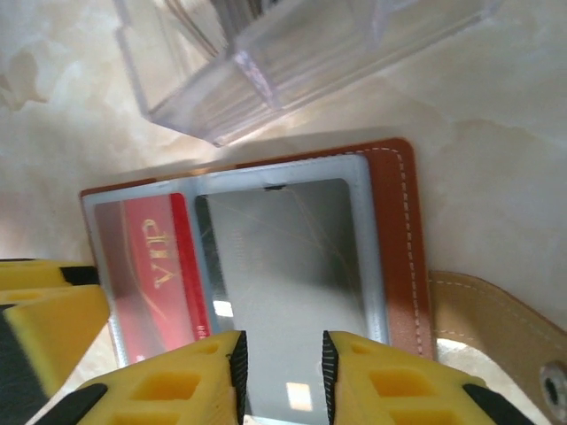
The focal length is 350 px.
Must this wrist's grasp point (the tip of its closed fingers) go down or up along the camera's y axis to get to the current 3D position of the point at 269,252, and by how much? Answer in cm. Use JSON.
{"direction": "up", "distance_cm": 2.3}

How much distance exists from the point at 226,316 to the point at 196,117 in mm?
75

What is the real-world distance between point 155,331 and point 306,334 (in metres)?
0.074

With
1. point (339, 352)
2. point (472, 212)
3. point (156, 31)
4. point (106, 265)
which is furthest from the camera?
point (106, 265)

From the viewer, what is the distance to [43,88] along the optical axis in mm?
174

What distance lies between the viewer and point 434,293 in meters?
0.105

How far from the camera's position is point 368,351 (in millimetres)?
77

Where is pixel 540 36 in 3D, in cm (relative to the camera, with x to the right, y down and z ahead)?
(6.1, -4.3, 8.2)

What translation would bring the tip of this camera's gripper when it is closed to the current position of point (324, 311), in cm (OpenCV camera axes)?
(1.3, -0.4, 2.1)

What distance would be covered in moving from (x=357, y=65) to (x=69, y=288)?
0.137m

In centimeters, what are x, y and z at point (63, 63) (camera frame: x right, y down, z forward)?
(-10.4, -7.2, 16.3)

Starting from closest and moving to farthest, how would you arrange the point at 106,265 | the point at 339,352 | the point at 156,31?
the point at 339,352
the point at 156,31
the point at 106,265

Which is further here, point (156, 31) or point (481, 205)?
point (156, 31)

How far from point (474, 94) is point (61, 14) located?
0.175 m

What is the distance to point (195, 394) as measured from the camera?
61 mm

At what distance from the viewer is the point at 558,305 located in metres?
0.092

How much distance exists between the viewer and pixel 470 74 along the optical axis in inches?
3.56

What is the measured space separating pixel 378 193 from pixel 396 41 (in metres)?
0.043

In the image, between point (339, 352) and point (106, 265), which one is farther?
point (106, 265)

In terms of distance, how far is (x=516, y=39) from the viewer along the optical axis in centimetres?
8.4

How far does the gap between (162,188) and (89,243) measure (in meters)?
0.061

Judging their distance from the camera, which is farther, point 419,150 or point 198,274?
point 198,274

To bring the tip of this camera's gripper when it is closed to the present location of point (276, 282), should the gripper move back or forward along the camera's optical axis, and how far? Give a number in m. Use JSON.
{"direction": "forward", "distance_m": 0.026}

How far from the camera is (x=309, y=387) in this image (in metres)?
0.121

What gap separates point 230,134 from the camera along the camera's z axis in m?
0.128

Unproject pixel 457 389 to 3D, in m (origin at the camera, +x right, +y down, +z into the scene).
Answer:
(0.031, 0.031, 0.061)

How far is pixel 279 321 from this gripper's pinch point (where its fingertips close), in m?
0.028
